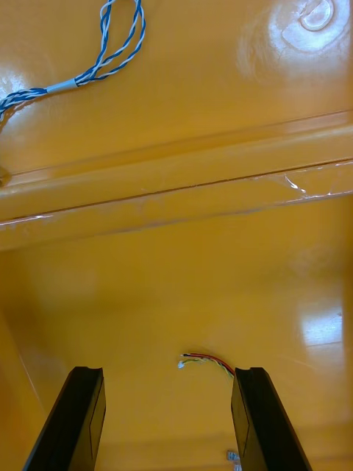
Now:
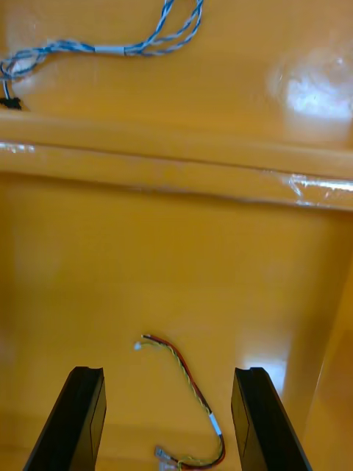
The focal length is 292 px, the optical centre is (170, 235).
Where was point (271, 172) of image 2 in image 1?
[262, 177]
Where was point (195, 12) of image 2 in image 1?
[137, 13]
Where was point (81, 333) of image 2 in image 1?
[123, 365]
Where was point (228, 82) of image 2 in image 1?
[195, 78]
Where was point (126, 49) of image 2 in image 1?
[77, 80]
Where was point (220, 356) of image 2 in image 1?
[267, 356]
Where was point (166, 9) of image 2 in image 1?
[105, 23]
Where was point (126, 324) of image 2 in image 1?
[163, 347]
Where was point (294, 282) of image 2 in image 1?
[326, 265]
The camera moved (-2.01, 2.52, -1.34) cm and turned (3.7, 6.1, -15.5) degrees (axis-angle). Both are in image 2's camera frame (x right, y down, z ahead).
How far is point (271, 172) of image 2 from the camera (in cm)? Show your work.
In image 1: (262, 177)
Lens distortion: small
Corrected for the turn = (262, 177) rotated by (-3.7, -6.1, 15.5) degrees = (238, 219)
Parallax in y = 219 - 172 = 47 px
Pixels from centre = 219 - 235 = -16 px
Depth = (focal length * move down - pixels from centre * move ahead) / parallax = (292 * 2.52 - (-16) * (-1.34)) / 47 = (735.84 - 21.44) / 47 = 714.4 / 47 = 15.2 cm
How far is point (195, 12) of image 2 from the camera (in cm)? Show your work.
In image 1: (137, 13)
Lens distortion: too large to triangulate
Depth by eye ~ 18.6 cm
